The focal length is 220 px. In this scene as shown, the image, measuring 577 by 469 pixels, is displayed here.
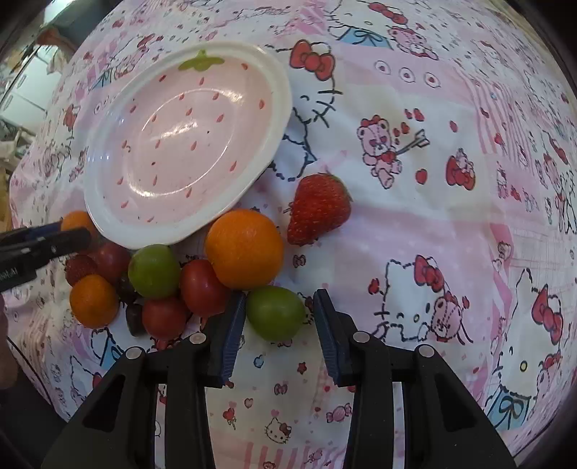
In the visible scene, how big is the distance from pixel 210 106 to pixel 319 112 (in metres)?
0.094

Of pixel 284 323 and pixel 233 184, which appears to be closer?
pixel 284 323

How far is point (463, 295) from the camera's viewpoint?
0.321 feet

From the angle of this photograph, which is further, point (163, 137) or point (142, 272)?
point (163, 137)

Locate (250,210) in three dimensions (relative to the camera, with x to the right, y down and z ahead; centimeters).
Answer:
(-1.6, -1.5, 11.6)

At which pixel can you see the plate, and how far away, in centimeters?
(281,97), 12.9 centimeters

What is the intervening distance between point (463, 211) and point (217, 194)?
0.164 meters

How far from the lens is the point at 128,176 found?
0.163m

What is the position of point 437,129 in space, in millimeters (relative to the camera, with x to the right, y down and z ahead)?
(111, -77, 111)

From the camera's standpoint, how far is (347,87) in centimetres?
12.8

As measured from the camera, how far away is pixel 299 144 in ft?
0.460

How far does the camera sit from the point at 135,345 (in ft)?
0.424

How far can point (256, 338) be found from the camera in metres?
0.123

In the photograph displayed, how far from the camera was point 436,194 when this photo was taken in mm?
116

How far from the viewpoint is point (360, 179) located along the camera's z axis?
13.0 cm

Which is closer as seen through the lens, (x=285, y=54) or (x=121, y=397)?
(x=121, y=397)

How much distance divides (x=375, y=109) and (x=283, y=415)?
20.7 centimetres

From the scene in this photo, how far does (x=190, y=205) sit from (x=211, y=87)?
0.381 feet

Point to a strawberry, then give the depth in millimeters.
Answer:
[317,209], 107 millimeters

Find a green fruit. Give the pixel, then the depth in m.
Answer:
(276, 312), 0.100 m
